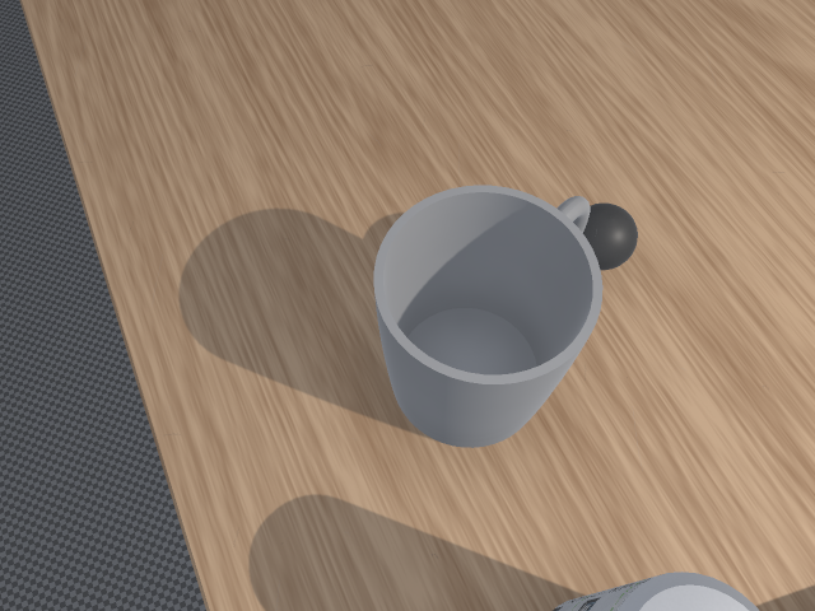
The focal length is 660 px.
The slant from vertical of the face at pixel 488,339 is 90 degrees.
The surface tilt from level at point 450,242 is 88 degrees.
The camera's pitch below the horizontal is 63 degrees.
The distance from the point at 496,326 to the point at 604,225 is 83 mm.
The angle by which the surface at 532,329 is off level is 86 degrees.
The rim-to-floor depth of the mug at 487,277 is 105 mm.
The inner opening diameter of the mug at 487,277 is 87 mm.
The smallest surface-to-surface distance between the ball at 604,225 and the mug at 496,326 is 17 mm.
